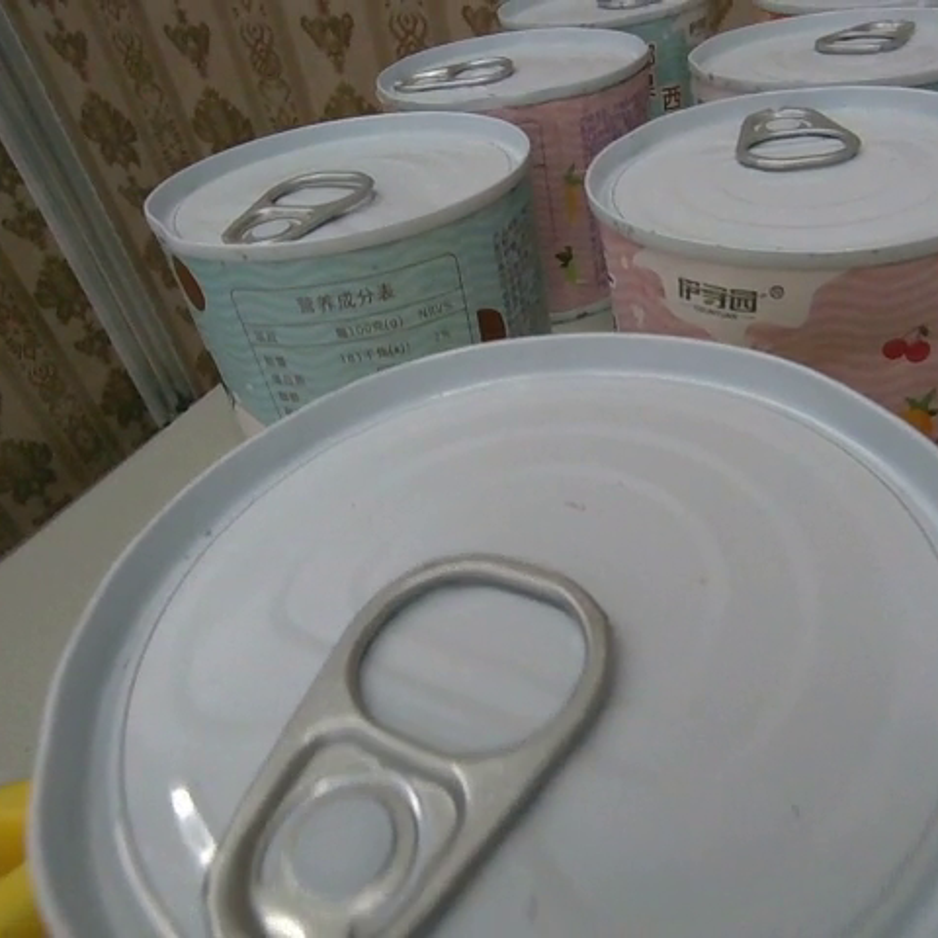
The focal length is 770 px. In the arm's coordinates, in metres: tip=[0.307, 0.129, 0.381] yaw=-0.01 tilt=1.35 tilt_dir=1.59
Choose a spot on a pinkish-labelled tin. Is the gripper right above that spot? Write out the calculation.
Pinkish-labelled tin: pixel (571, 86)
Going straight down, the gripper lands at: (580, 759)
Gap right in the image ~ 0.007 m
Gap up in the image ~ 0.149 m
Image right, in the arm's axes = (cos(yaw), sin(yaw)) = (cos(-0.01), sin(-0.01)) = (1.000, -0.010)
Image up, in the arm's axes = (-sin(yaw), cos(yaw)) = (0.010, 1.000)
Move = gap right * image right + gap up * image up = 0.007 * (1.000, -0.010) + 0.149 * (0.010, 1.000) = (0.008, 0.149) m
Target = tip + move = (0.307, 0.129) + (0.008, 0.149) = (0.315, 0.278) m
Length of the move = sqrt(0.008**2 + 0.149**2) = 0.149 m
Lined up (within 0.02 m)? 0.149 >= 0.02, so no
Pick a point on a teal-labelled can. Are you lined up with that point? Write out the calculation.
Teal-labelled can: pixel (671, 28)
Going straight down, the gripper lands at: (580, 759)
Gap right in the image ~ 0.039 m
Gap up in the image ~ 0.227 m
Image right, in the arm's axes = (cos(yaw), sin(yaw)) = (cos(-0.01), sin(-0.01)) = (1.000, -0.010)
Image up, in the arm's axes = (-sin(yaw), cos(yaw)) = (0.010, 1.000)
Move = gap right * image right + gap up * image up = 0.039 * (1.000, -0.010) + 0.227 * (0.010, 1.000) = (0.041, 0.227) m
Target = tip + move = (0.307, 0.129) + (0.041, 0.227) = (0.348, 0.356) m
Length of the move = sqrt(0.041**2 + 0.227**2) = 0.231 m
Lined up (within 0.02 m)? 0.231 >= 0.02, so no
